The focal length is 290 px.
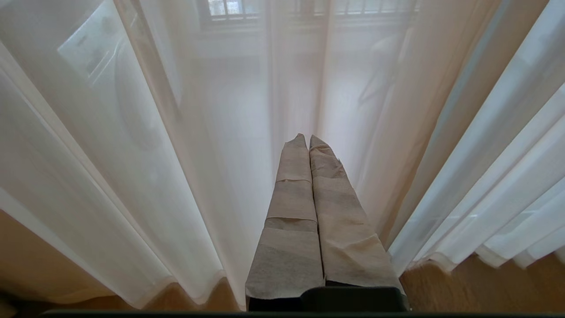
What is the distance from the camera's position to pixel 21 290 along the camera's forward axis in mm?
1012

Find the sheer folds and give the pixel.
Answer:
(132, 154)
